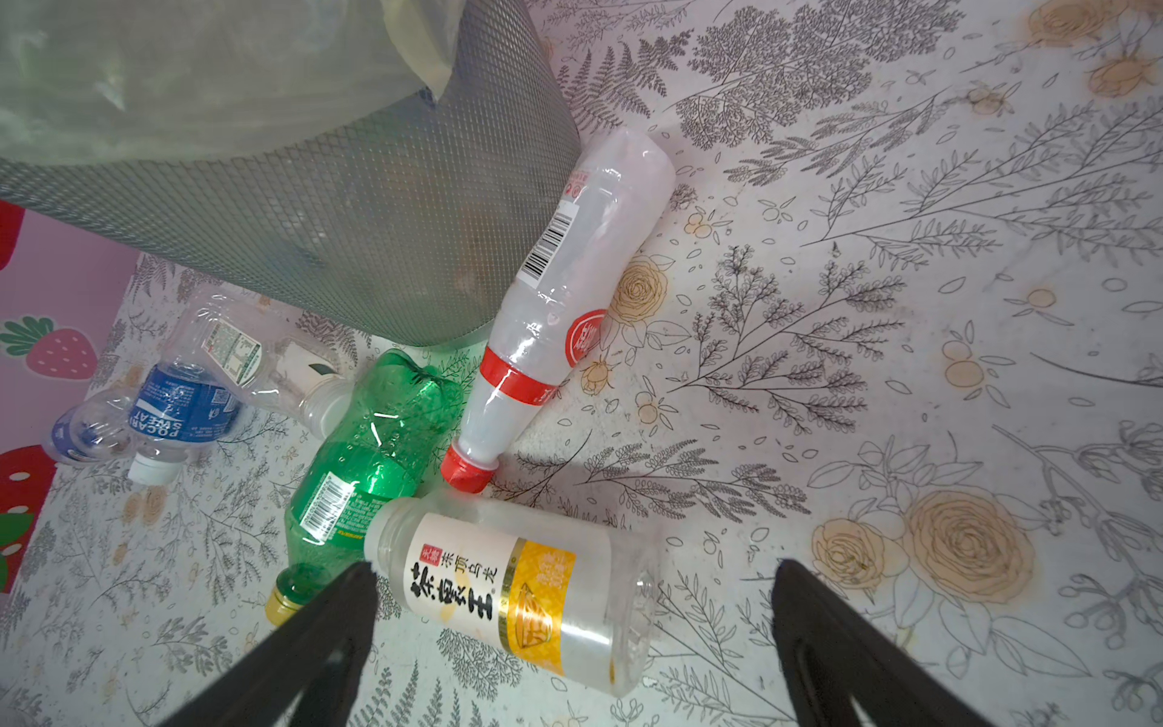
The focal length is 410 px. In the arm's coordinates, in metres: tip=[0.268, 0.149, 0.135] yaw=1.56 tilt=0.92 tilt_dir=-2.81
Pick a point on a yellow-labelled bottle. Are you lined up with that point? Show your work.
Yellow-labelled bottle: at (504, 586)
Where the gripper would land if it went straight down: (673, 554)
Offset right in the image ~ -0.061 m
Offset up in the image ~ -0.010 m
Image right, in the arm's axes = (cos(yaw), sin(yaw)) = (cos(1.56), sin(1.56)) = (0.011, 1.000)
Image up, in the arm's axes = (-sin(yaw), cos(yaw)) = (-1.000, 0.011)
Move = offset right * image right + offset up * image up = -0.061 * (0.011, 1.000) + (-0.010) * (-1.000, 0.011) = (0.009, -0.061) m
Goal = tip + move = (0.268, 0.149) + (0.009, -0.061) = (0.277, 0.088) m
Length of the move = sqrt(0.009**2 + (-0.061)**2) = 0.062 m
Lined up (within 0.02 m)? 0.062 >= 0.02, so no
